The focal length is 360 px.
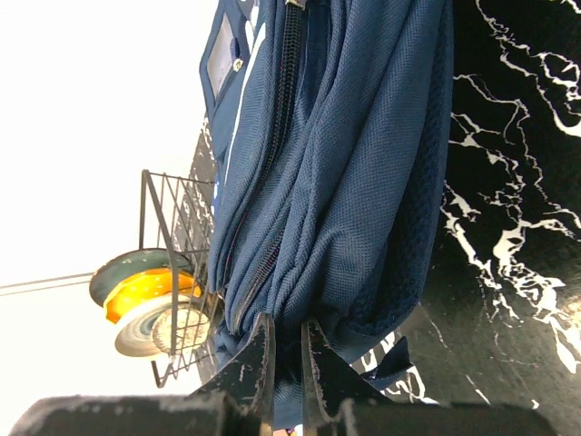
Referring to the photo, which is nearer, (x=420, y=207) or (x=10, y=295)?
(x=420, y=207)

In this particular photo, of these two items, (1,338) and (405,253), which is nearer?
(405,253)

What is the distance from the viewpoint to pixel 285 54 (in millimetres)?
115

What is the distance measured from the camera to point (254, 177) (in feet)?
0.41

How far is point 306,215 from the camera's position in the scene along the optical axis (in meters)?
0.11

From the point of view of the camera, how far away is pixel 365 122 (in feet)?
0.37

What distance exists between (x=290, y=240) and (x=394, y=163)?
41 millimetres

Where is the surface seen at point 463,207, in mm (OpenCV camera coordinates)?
(97, -8, 202)

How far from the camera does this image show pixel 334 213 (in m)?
0.11

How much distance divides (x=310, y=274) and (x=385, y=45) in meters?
0.07

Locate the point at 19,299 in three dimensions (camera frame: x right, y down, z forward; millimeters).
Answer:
(-630, 177, 805)

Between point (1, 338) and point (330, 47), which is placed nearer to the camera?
point (330, 47)

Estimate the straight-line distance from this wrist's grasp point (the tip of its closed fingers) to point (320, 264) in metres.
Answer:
0.04

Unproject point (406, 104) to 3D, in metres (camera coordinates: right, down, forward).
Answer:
(0.036, -0.037, 0.113)

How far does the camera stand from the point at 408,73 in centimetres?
11.2

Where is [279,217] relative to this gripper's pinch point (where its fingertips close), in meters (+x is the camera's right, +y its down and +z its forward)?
(-0.003, -0.021, -0.032)

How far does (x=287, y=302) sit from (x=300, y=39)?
8.4cm

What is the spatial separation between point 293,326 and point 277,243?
0.03 metres

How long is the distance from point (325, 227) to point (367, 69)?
0.05 m

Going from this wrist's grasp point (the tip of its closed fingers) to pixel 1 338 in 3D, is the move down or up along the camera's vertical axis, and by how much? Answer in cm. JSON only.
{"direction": "down", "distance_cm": 23.1}

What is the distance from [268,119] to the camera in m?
0.12

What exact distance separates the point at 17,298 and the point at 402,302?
0.96m

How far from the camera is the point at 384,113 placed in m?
0.11

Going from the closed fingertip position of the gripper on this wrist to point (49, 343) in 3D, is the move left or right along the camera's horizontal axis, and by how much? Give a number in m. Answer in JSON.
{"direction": "left", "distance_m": 0.022}

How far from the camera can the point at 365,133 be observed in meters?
0.11
